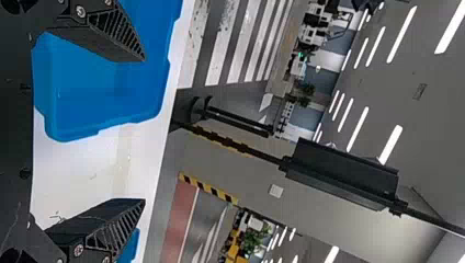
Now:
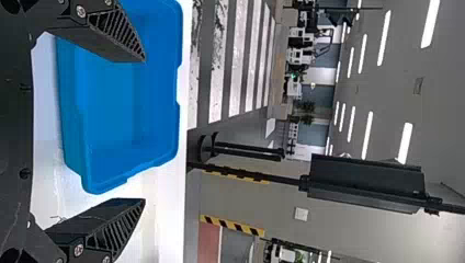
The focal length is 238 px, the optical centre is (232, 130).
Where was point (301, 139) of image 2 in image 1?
[293, 120]
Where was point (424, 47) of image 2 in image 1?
[438, 54]
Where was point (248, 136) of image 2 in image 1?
[242, 106]
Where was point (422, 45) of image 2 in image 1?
[436, 51]
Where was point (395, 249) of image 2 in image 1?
[353, 238]
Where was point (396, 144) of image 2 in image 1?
[382, 144]
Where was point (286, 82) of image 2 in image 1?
[292, 60]
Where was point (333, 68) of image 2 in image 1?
[343, 55]
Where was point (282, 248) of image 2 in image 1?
[252, 216]
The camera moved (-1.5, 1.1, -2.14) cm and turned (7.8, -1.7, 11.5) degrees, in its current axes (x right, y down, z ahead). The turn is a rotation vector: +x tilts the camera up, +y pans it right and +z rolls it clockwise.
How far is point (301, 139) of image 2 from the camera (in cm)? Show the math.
Same point in image 1: (293, 120)
Lens distortion: small
Without the rotation = (293, 120) rotated by (-7.8, 1.7, -11.5) degrees = (301, 139)
Disparity in x = 301 - 301 = 0 px, too small to triangulate
Depth by eye ≈ 1224.1 cm
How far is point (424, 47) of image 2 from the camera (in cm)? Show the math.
Same point in image 1: (438, 54)
Lens distortion: small
Without the rotation = (438, 54) rotated by (-7.8, 1.7, -11.5) degrees = (425, 48)
Disparity in x = 425 - 424 = 1 px, too small to triangulate
Depth by eye ≈ 361.1 cm
